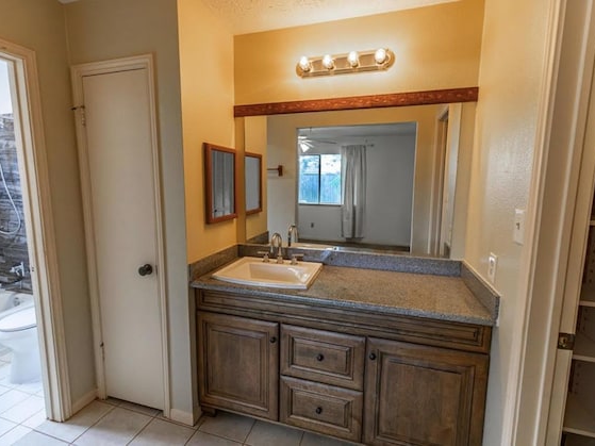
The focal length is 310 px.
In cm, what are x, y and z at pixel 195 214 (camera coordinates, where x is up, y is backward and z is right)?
(5, -177, -60)

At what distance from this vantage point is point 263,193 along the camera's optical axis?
229 cm

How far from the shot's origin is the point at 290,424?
171cm

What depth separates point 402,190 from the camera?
2071 mm

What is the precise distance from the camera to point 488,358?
1.39 meters

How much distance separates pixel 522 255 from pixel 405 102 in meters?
1.12

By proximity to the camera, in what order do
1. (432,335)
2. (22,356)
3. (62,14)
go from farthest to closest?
(22,356) > (62,14) > (432,335)

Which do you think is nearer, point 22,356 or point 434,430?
point 434,430

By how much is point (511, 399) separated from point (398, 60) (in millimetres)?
1766

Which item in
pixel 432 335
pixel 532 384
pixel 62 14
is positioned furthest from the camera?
pixel 62 14

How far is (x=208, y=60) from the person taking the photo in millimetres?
1822

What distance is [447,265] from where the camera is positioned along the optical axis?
190 cm

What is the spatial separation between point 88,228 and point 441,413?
7.28ft

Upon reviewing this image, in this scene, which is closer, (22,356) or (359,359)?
(359,359)

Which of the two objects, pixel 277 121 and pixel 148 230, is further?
pixel 277 121

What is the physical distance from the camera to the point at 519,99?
122cm

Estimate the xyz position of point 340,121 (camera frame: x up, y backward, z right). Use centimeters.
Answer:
(67, -204, 28)

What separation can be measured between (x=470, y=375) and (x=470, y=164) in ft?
3.62

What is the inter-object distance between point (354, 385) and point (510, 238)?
3.29 feet

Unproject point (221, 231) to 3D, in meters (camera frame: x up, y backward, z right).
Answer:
(-0.06, -2.07, -0.52)

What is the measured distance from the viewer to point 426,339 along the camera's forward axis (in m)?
1.46

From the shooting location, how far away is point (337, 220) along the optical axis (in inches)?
87.7

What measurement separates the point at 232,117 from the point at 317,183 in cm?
78
